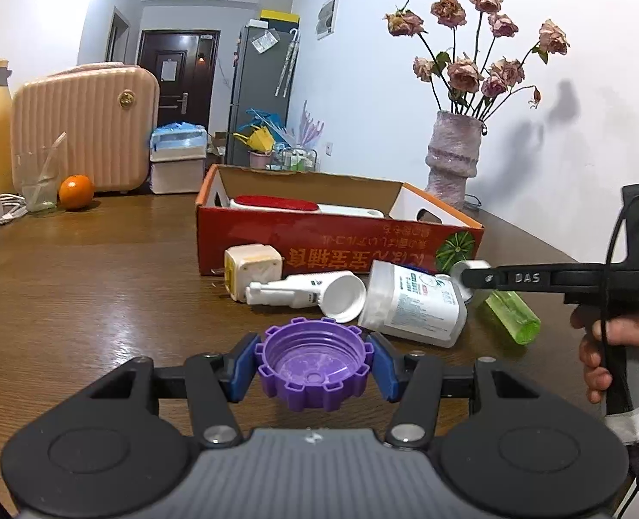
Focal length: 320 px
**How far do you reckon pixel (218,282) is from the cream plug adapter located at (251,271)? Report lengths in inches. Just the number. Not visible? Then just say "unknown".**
2.2

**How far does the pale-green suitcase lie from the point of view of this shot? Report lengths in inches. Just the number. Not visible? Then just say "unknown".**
unknown

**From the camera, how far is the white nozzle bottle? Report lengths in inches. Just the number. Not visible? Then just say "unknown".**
10.2

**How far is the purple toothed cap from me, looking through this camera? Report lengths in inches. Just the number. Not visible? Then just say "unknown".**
5.1

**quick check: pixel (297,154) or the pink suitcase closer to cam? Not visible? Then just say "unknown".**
pink suitcase

